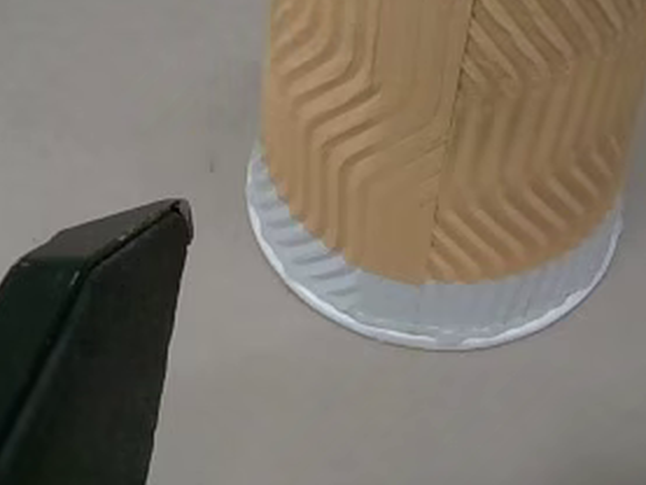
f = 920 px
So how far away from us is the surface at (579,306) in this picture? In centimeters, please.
18.9 cm.
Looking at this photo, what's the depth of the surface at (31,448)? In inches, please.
Somewhere near 2.6 in.
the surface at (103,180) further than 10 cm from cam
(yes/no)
Yes.
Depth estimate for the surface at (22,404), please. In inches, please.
2.6 in from the camera.
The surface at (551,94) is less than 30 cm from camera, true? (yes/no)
Yes.
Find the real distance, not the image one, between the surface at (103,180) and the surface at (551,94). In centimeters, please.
Looks like 10.3 cm.
